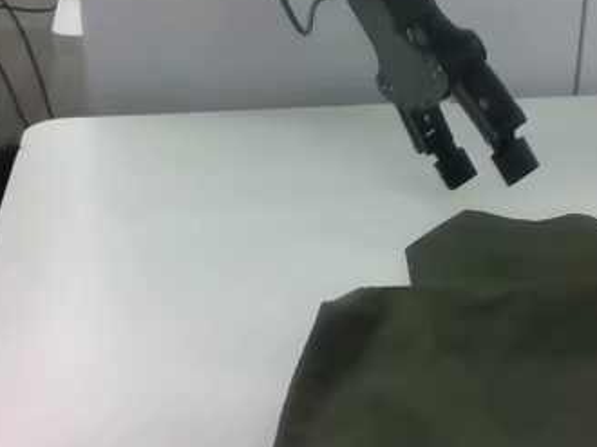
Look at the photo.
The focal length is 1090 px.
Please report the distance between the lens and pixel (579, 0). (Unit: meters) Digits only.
0.874
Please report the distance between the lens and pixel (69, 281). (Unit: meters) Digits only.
0.619
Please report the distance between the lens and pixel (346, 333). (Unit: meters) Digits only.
0.544
